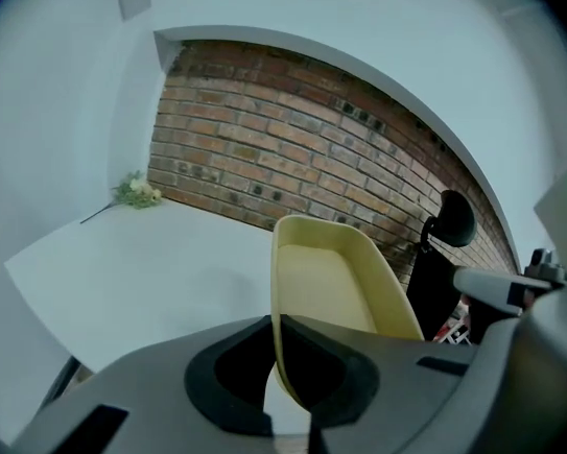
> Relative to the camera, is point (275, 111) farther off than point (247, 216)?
no
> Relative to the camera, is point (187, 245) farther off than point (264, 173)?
no
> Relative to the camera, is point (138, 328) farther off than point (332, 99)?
no
